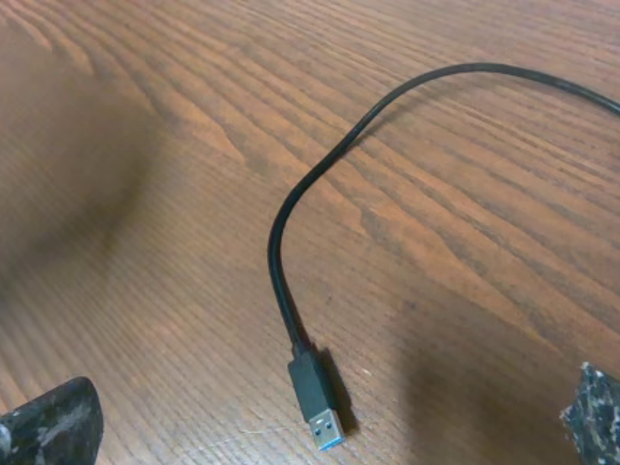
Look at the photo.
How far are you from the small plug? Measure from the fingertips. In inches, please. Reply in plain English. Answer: 4.0 inches from the fingertips.
